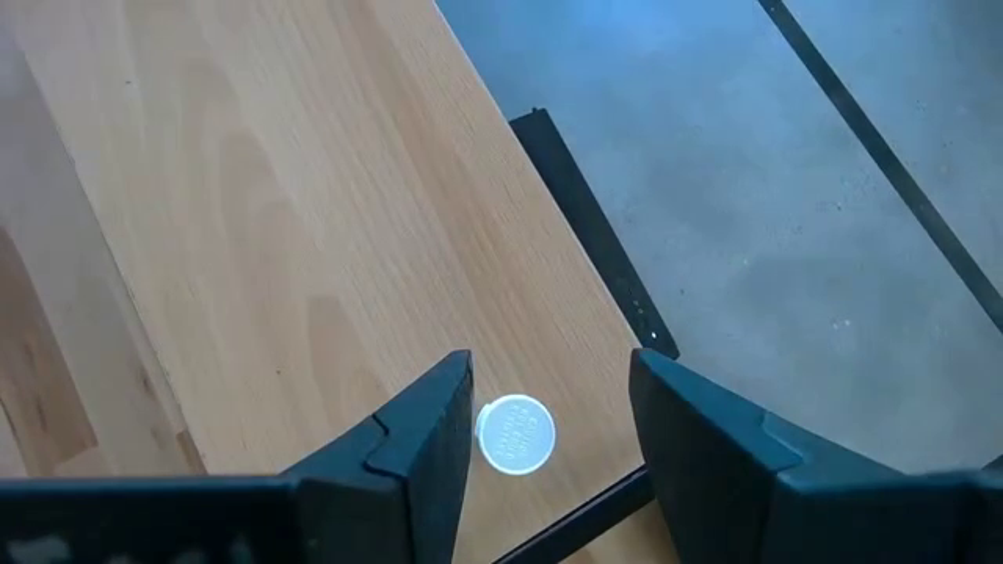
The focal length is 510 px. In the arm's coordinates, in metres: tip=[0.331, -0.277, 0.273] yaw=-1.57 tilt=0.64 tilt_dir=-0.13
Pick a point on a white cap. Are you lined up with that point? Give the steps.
White cap: pixel (513, 428)
Spot straight below the gripper: (523, 390)
Error right in the image ~ -0.003 m
Error up in the image ~ -0.013 m
Image right, in the arm's axes = (cos(yaw), sin(yaw)) = (cos(-1.57), sin(-1.57)) = (0.001, -1.000)
Image up, in the arm's axes = (-sin(yaw), cos(yaw)) = (1.000, 0.001)
Move = error right * image right + error up * image up = -0.003 * (0.001, -1.000) + (-0.013) * (1.000, 0.001) = (-0.013, 0.003) m
New position = tip + move = (0.331, -0.277) + (-0.013, 0.003) = (0.318, -0.274) m
Distance to move = sqrt((-0.013)**2 + 0.003**2) = 0.013 m
Lined up (within 0.02 m)? 0.013 < 0.02, so yes
